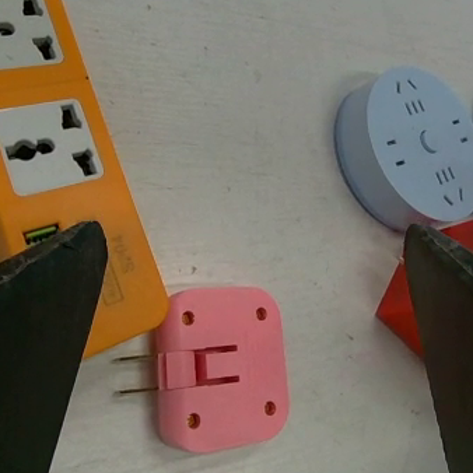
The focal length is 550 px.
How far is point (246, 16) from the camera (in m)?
0.323
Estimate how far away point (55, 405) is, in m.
0.118
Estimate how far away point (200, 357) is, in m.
0.229
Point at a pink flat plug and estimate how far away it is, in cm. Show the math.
Position in the image: (220, 365)
Edges: (219, 287), (219, 449)
Apparent size = 449 - 287 = 162 px
True size ≈ 6.4 cm
Depth = focal length × true size / apparent size = 550 × 6.4 / 162 = 21.7 cm
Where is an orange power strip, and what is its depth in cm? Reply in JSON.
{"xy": [31, 129], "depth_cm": 20.4}
